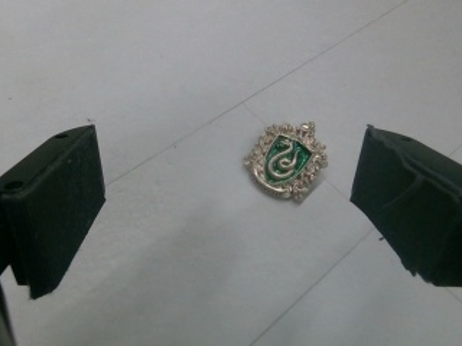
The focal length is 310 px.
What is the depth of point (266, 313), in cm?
12.3
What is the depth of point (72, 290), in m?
0.13
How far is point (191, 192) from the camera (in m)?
0.15
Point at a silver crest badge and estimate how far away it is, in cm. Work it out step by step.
Pixel: (285, 162)
Endpoints: (265, 191), (313, 124)
Size in the image = √((313 - 265)² + (191 - 124)²) = 82 px
Actual size ≈ 3.9 cm
Depth = focal length × actual size / size in the image = 310 × 3.9 / 82 = 14.7 cm
